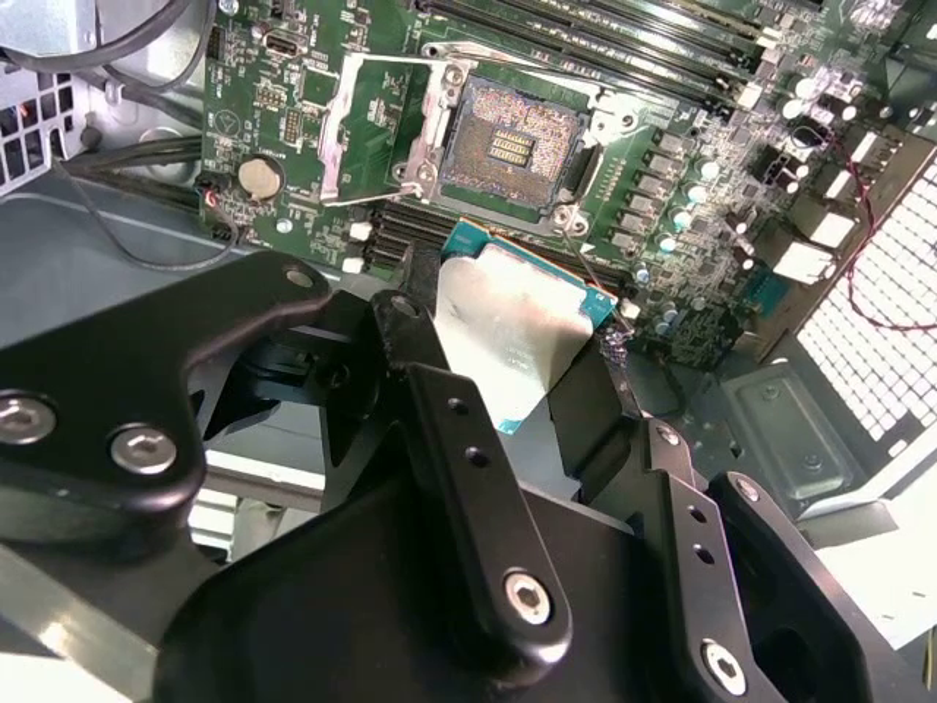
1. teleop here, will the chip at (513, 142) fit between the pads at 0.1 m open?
Yes.
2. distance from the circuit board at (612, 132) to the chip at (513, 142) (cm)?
The distance of the circuit board at (612, 132) from the chip at (513, 142) is about 4.6 cm.
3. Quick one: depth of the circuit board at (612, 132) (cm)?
The circuit board at (612, 132) lies at roughly 26.8 cm from the camera.
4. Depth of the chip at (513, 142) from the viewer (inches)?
The camera is separated from the chip at (513, 142) by 10.7 in.
